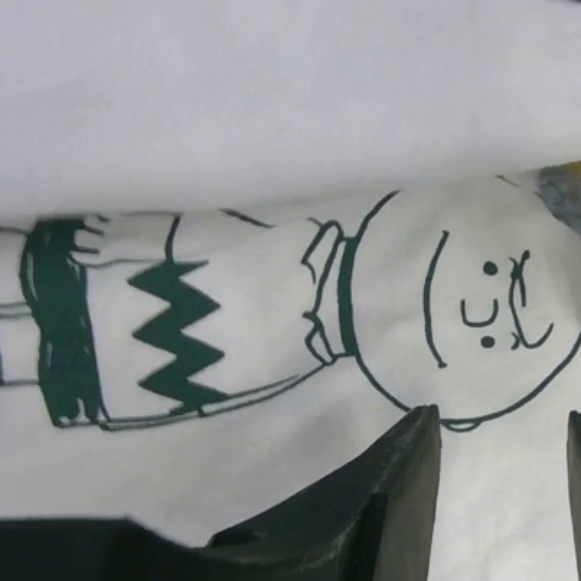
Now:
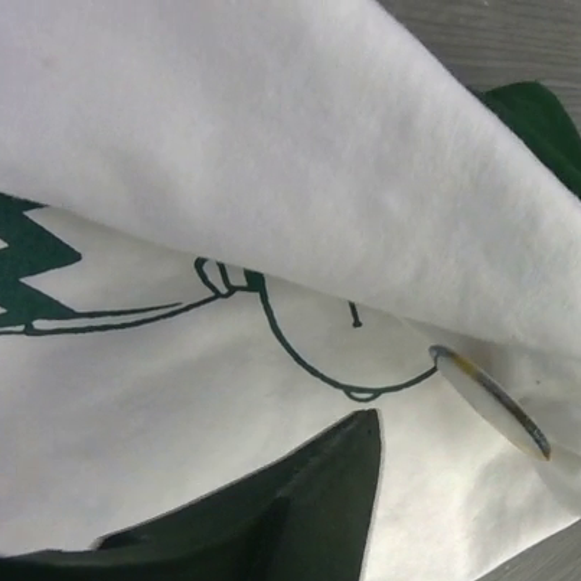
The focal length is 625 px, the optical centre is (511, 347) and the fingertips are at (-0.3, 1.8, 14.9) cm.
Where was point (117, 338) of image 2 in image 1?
[259, 407]
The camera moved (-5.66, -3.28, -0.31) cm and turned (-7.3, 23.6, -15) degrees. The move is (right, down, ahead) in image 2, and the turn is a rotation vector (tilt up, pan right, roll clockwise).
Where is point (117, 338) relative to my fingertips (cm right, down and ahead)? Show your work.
Same point in image 1: (259, 407)
Lens distortion: small
Corrected for the turn = (259, 407) rotated by (7.3, -23.6, 15) degrees = (-123, 202)
Shift in x = -123 − 117 = -240 px
Pixels from centre = -123 − 511 = -634 px
Depth = (focal length × move right − pixels from centre × move ahead) / shift = (625 × (-5.66) − (-634) × (-0.31)) / (-240) = (-3537.5 − 196.54) / (-240) = -3734.04 / (-240) = 15.6 cm
Right of the camera = (x − centre x) × depth / focal length = (117 − 511) × 15.6 / 625 = -9.8 cm
Down from the camera = (y − centre y) × depth / focal length = (338 − 347) × 15.6 / 625 = -0.2 cm
Offset = (right, down, depth) − fingertips = (-9.8, -0.2, 15.6) − (-0.3, 1.8, 14.9) = (-9.5, -2.0, 0.7) cm
Between the fingers? no
